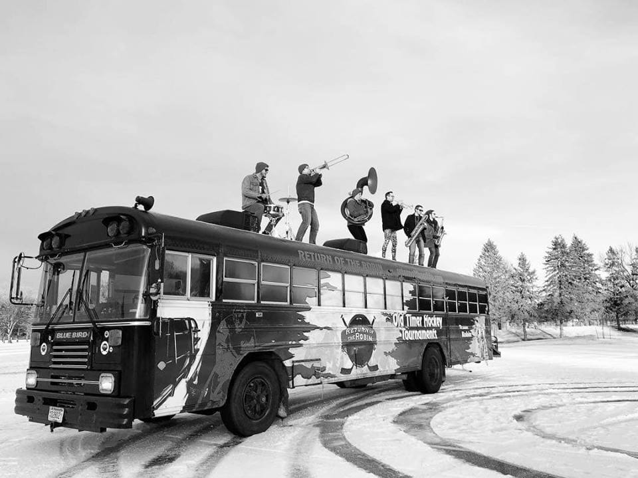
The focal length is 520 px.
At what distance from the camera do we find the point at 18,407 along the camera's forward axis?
6773mm

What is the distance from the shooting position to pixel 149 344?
6074 mm

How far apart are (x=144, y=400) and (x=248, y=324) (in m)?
1.94

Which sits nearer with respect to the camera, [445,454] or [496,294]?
[445,454]

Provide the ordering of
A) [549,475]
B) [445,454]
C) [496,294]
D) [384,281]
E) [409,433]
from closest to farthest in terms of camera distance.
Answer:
[549,475] < [445,454] < [409,433] < [384,281] < [496,294]

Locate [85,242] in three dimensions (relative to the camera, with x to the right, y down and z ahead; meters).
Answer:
(-3.05, 0.05, 6.83)

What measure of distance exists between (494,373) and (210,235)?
41.1 ft

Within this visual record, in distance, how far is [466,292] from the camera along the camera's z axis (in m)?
14.4

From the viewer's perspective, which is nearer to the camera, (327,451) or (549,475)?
(549,475)

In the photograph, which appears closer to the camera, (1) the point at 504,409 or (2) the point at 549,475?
(2) the point at 549,475

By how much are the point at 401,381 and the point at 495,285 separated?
50.0m

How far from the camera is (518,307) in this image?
59000 mm

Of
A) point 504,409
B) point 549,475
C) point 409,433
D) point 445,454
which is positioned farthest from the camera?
point 504,409

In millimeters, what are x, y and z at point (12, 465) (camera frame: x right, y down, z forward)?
(-3515, 2590, 5988)

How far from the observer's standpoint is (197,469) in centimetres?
571

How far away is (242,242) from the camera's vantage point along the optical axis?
7.69m

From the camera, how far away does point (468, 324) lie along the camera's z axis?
46.6 ft

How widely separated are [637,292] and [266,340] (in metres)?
63.9

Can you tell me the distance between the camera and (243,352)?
24.1 feet

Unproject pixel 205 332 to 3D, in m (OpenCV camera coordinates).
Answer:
(-1.48, 1.22, 6.82)

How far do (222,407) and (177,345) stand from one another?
4.01 feet

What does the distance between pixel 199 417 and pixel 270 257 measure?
3.22 m

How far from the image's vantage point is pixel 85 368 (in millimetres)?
6289
